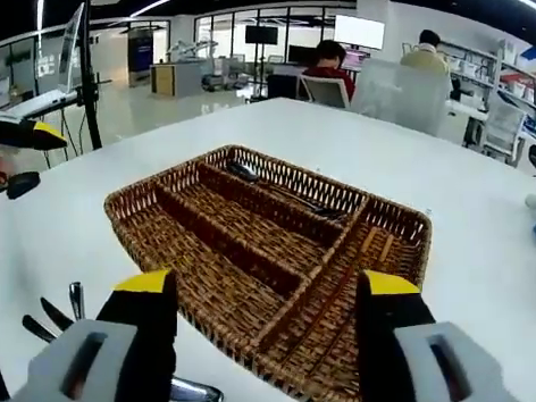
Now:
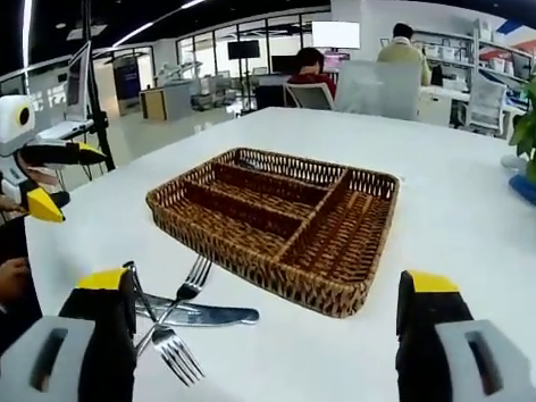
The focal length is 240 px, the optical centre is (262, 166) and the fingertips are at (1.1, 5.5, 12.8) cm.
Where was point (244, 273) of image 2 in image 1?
[210, 337]
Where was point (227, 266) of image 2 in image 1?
[189, 319]
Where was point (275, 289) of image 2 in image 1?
[249, 367]
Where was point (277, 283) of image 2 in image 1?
[252, 364]
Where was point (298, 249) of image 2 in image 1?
[288, 317]
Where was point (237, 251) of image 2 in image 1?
[201, 317]
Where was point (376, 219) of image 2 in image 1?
[396, 272]
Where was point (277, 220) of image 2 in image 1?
[266, 267]
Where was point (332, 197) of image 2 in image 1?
[345, 239]
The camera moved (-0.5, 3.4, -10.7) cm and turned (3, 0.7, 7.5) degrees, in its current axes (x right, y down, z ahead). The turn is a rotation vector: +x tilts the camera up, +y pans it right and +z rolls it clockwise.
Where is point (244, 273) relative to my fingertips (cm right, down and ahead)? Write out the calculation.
Same point in image 1: (210, 337)
Lens distortion: too large to triangulate
Depth ≈ 26.1 cm
Right of the camera ≈ -2.1 cm
Down from the camera ≈ 12.5 cm
Offset = (right, down, depth) - fingertips = (-2.1, 12.5, 26.1) - (1.1, 5.5, 12.8) = (-3.2, 7.0, 13.3) cm
Would closing now pinch that exact spot? no
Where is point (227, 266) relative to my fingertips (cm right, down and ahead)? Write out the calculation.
Same point in image 1: (189, 319)
Lens distortion: too large to triangulate
Depth ≈ 27.8 cm
Right of the camera ≈ -4.3 cm
Down from the camera ≈ 12.5 cm
Offset = (right, down, depth) - fingertips = (-4.3, 12.5, 27.8) - (1.1, 5.5, 12.8) = (-5.4, 7.0, 15.0) cm
Would closing now pinch that exact spot? no
